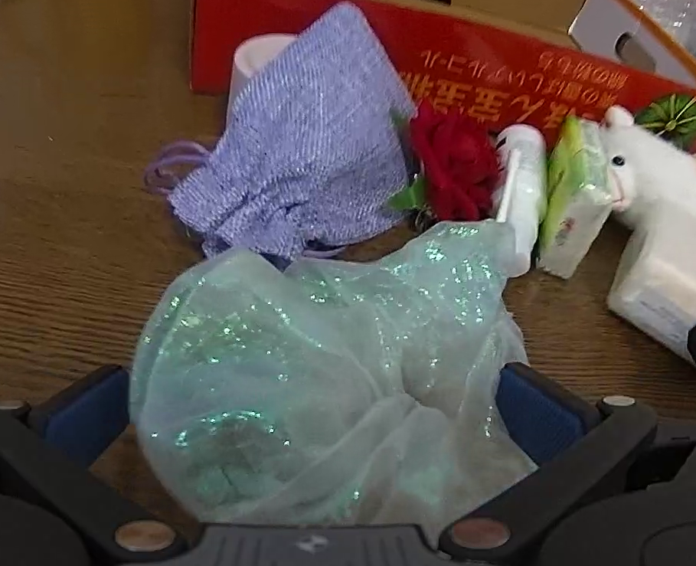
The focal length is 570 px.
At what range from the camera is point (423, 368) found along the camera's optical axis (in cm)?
15.1

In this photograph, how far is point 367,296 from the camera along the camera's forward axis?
0.518 feet

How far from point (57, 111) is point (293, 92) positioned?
0.140 m

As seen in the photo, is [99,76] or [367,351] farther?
[99,76]

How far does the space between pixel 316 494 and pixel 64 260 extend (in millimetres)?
142

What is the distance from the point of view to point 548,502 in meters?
0.071

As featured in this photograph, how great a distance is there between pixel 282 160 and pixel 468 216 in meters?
0.083

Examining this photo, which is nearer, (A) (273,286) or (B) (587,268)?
(A) (273,286)

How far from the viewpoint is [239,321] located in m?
0.137

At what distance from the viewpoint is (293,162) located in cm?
20.5

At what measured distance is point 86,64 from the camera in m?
0.293

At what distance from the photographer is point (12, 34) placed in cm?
30.3

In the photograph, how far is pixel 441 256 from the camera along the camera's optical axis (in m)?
0.178

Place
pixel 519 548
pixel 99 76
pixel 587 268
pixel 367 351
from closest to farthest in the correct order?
pixel 519 548 → pixel 367 351 → pixel 587 268 → pixel 99 76

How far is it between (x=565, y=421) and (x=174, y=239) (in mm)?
166

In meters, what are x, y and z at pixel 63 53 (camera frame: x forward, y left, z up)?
(0.297, 0.172, 0.137)

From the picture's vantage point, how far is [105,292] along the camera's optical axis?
19.6 centimetres

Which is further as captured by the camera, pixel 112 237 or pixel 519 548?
pixel 112 237

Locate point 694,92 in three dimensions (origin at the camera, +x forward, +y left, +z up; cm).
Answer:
(29.2, -21.6, 11.1)

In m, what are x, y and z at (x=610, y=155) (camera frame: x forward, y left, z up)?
(0.272, -0.138, 0.064)

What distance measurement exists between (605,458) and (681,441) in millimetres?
20

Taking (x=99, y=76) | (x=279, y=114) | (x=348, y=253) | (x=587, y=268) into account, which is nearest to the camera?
(x=279, y=114)

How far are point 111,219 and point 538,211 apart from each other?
18.6cm
